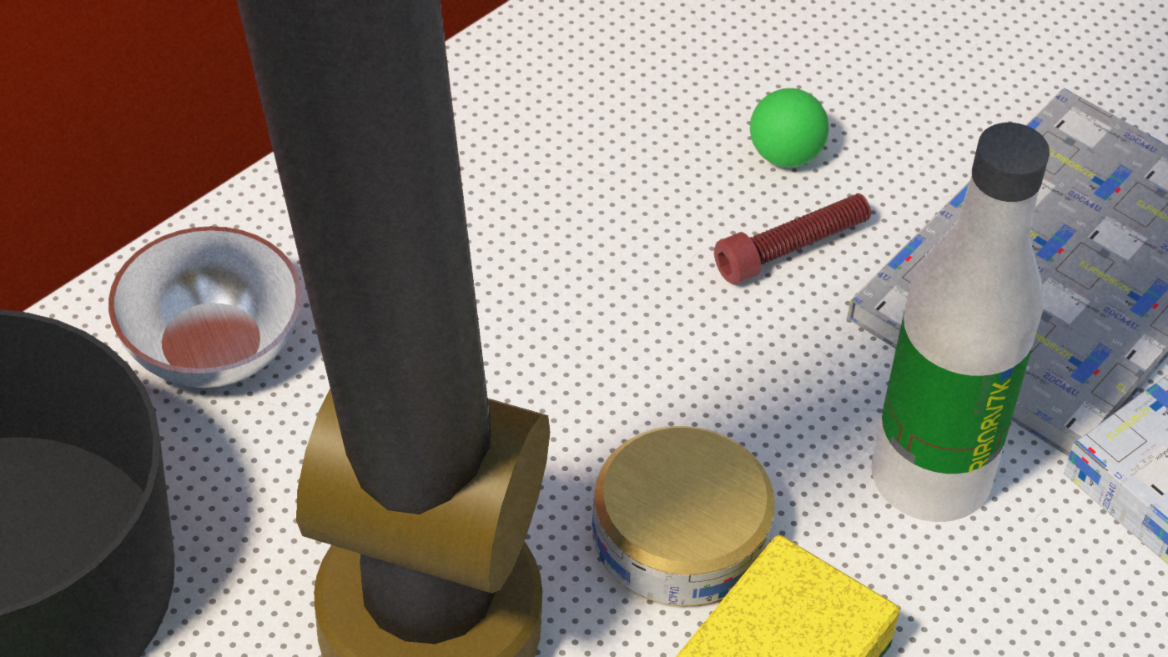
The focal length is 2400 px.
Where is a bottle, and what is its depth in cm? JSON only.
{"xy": [965, 338], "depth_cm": 105.6}
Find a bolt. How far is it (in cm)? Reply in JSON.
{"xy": [786, 238], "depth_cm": 125.2}
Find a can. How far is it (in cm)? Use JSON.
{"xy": [682, 514], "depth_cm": 111.7}
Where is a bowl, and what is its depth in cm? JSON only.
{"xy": [205, 305], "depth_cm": 122.7}
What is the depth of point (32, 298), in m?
1.619
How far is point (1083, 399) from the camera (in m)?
1.194
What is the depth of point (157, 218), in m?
1.667
